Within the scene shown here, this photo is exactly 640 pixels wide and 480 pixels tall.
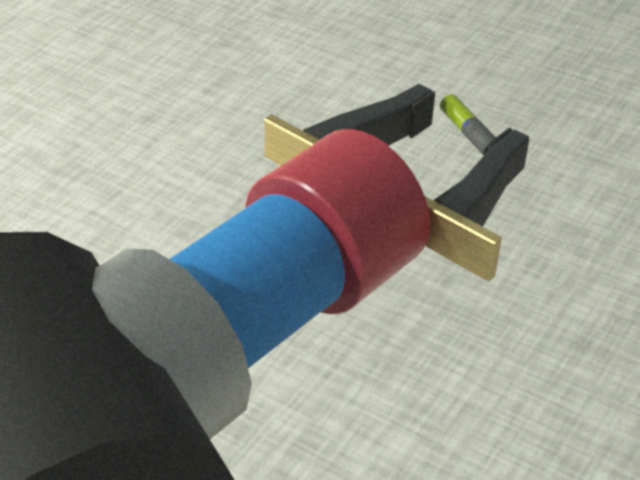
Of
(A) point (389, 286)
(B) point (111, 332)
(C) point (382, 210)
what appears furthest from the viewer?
(A) point (389, 286)

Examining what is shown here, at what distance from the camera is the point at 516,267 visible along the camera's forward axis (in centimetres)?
94.8

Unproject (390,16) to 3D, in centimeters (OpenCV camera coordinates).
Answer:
(7.3, -23.2, 122.9)

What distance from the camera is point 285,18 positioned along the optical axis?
123.4cm

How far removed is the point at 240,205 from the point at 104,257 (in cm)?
12.5

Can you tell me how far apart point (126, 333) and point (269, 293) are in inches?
2.73

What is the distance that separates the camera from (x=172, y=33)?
122.2cm

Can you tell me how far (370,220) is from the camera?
496mm

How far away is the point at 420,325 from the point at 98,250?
27.8 cm

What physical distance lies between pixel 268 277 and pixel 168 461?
10.6cm

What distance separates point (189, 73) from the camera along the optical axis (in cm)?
116.7

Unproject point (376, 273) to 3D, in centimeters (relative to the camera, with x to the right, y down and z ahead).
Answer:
(2.4, 1.4, 50.4)

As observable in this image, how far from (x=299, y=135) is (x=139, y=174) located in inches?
20.38

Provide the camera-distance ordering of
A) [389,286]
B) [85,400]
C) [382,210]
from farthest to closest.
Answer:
[389,286] → [382,210] → [85,400]

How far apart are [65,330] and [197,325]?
2.01 inches

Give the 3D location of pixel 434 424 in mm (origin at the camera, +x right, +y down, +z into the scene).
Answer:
(81, 130, 835)

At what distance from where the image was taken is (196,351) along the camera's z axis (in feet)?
1.412

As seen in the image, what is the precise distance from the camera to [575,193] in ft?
3.318

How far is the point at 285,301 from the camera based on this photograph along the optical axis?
47.4 centimetres

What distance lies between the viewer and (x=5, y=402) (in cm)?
37.7

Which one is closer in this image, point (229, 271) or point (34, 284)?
point (34, 284)

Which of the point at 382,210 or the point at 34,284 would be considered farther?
the point at 382,210

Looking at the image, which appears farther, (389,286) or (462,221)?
(389,286)
